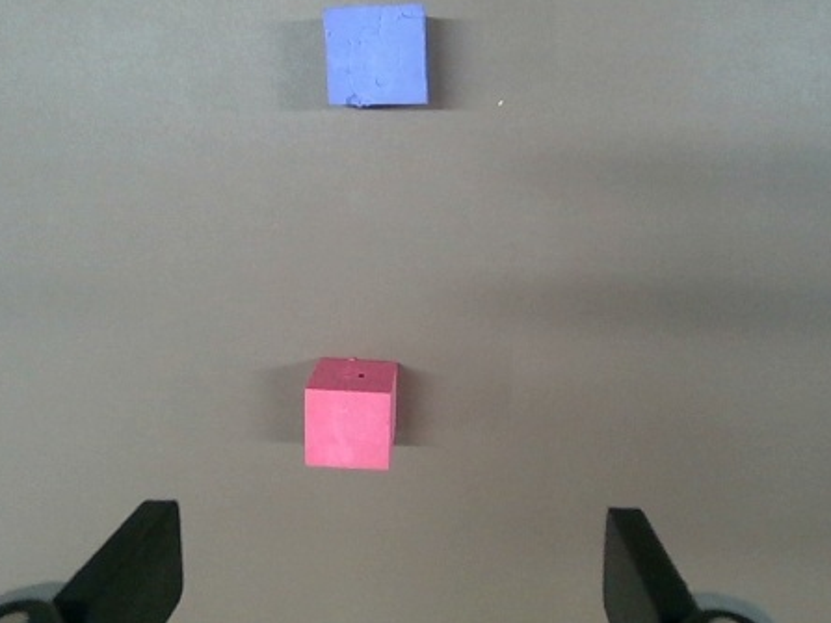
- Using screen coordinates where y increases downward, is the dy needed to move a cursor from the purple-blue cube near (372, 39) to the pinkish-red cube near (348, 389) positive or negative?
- positive
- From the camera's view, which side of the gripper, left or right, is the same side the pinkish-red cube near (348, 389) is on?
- left
